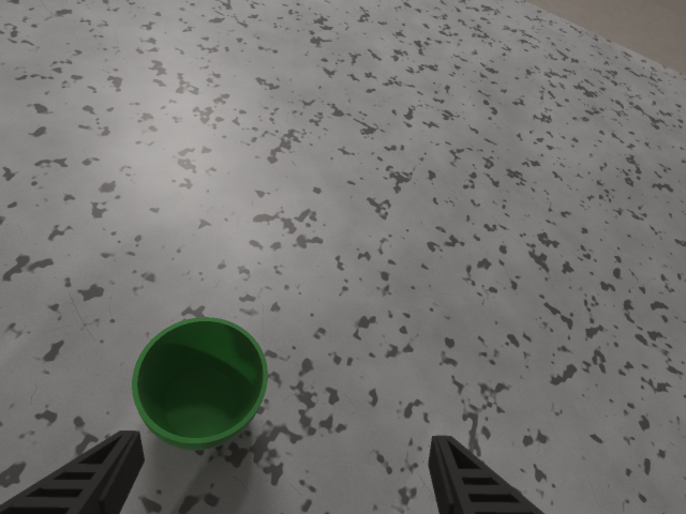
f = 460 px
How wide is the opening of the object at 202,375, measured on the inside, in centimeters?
About 4.8 cm.
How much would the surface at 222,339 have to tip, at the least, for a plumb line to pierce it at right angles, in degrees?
About 82 deg.
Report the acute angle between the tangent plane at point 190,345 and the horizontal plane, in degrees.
About 77 deg.
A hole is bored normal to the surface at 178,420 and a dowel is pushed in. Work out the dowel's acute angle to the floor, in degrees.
About 90 deg.
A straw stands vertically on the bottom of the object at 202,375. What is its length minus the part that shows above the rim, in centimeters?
About 3.5 cm.
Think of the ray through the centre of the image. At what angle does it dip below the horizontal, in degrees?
About 53 deg.
